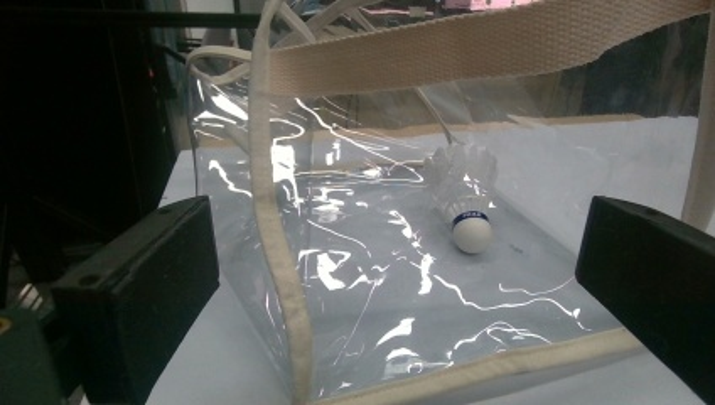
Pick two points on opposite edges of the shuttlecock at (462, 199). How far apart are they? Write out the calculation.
Actual size ≈ 4.9 cm
Opposite edges: (432, 199), (489, 199)
Size in pixels = 489 − 432 = 57 px
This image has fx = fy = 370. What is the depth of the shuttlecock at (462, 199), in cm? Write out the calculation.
Distance from the camera = focal length × actual size ÷ size in pixels = 370 × 4.9 ÷ 57 = 31.8 cm
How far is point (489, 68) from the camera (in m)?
0.112
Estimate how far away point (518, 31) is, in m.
0.103
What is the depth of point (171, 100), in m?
1.343
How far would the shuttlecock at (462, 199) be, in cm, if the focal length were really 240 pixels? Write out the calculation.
Distance from the camera = focal length × actual size ÷ size in pixels = 240 × 4.9 ÷ 57 = 20.6 cm
